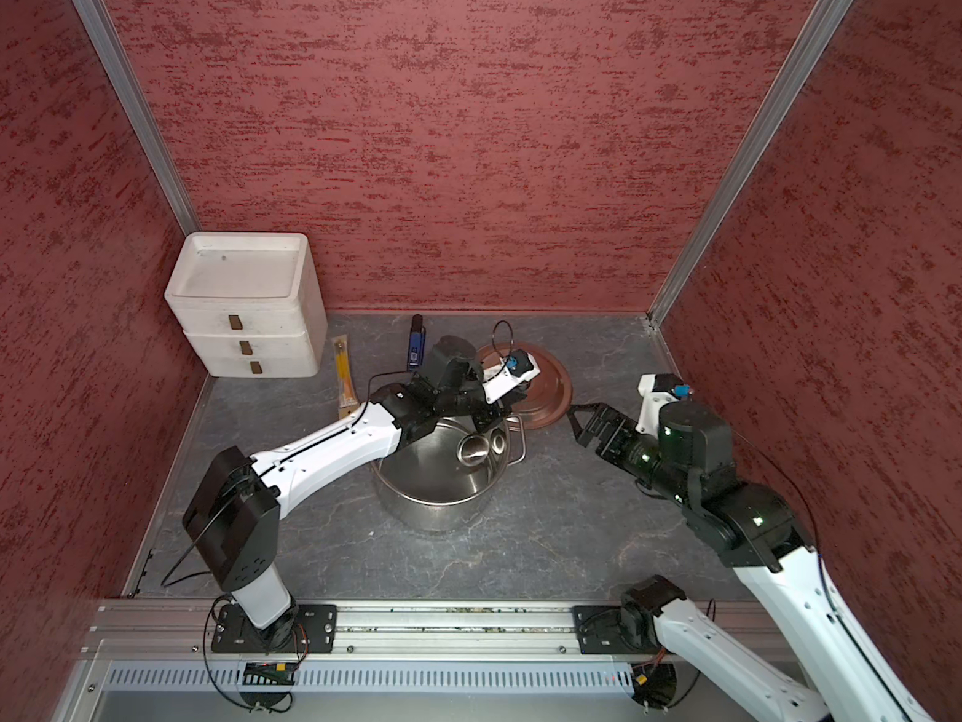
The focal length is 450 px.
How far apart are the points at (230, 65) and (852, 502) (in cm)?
126.9
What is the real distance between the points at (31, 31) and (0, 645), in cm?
85.2
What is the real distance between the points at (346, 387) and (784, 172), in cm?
98.6
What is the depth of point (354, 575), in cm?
81.4
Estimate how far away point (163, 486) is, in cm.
96.3
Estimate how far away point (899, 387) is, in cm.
63.4
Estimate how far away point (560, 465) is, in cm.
95.5
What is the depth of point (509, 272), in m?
1.165
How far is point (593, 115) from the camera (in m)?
0.864
